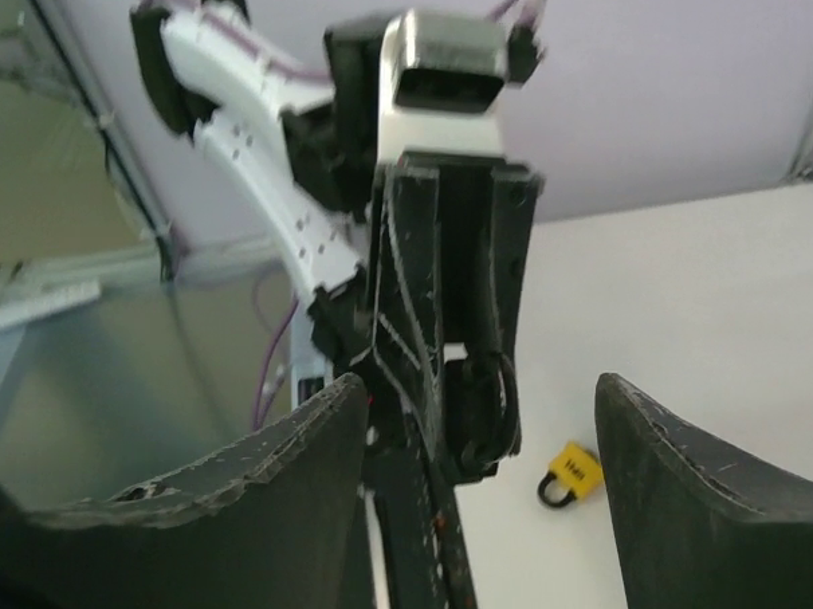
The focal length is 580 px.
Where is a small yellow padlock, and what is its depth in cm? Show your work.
Location: (574, 467)
Edges: (550, 463), (587, 494)
Size in pixels = √((587 - 550)² + (494 - 463)²) = 48 px
Physical size ≈ 4.4 cm
Distance = focal length × physical size / size in pixels = 580 × 4.4 / 48 = 53.2 cm
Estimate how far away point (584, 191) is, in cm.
92.9
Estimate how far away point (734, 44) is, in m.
0.814
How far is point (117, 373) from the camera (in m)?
0.675
